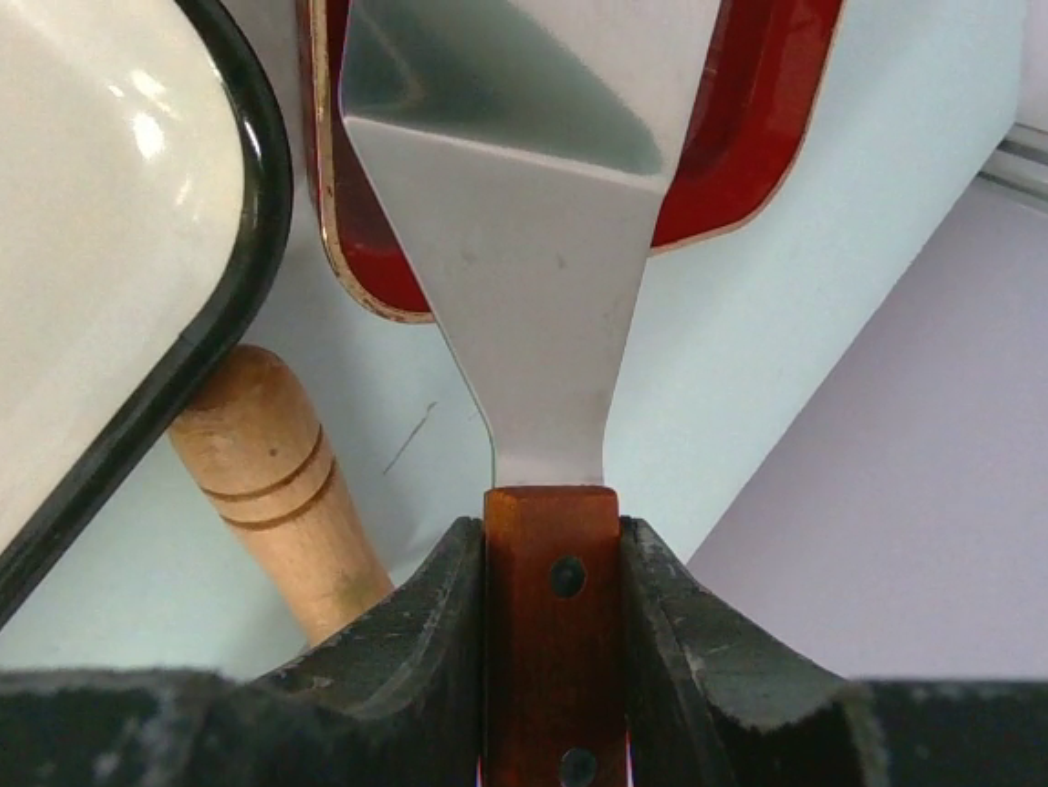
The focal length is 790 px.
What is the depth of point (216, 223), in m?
0.14
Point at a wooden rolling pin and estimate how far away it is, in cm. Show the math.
Pixel: (247, 437)
Edges: (231, 528), (332, 456)
Apparent span = sqrt((332 - 231)**2 + (528 - 456)**2) = 124 px
True span ~ 2.7 cm
Distance = focal length * true span / apparent span = 790 * 2.7 / 124 = 17.2 cm
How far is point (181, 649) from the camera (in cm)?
20.8
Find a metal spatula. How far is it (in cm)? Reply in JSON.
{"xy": [537, 260], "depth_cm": 12.6}
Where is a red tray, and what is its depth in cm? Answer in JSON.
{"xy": [769, 50], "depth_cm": 23.0}
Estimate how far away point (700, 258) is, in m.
0.28
